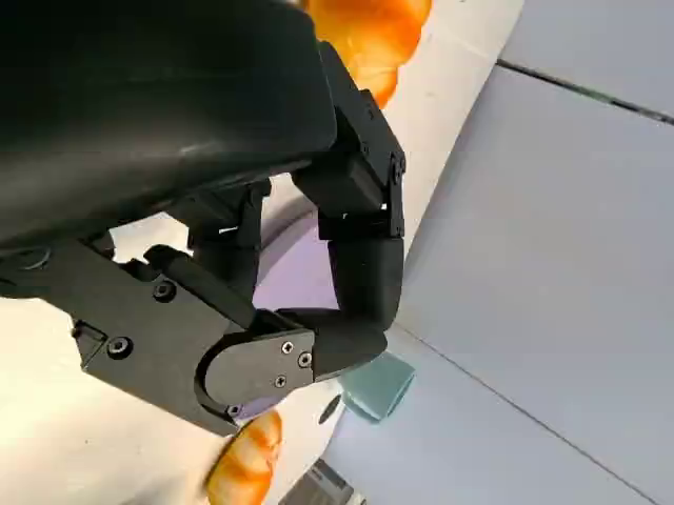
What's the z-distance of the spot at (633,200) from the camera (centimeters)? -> Approximately 44.3 centimeters.
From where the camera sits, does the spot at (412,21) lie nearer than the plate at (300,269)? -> Yes
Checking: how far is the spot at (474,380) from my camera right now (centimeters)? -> Roughly 60.1 centimeters from the viewpoint.
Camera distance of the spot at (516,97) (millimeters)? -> The camera is 486 millimeters from the spot at (516,97).
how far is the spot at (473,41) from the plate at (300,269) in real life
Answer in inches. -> ~11.2 inches
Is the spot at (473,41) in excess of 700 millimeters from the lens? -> No
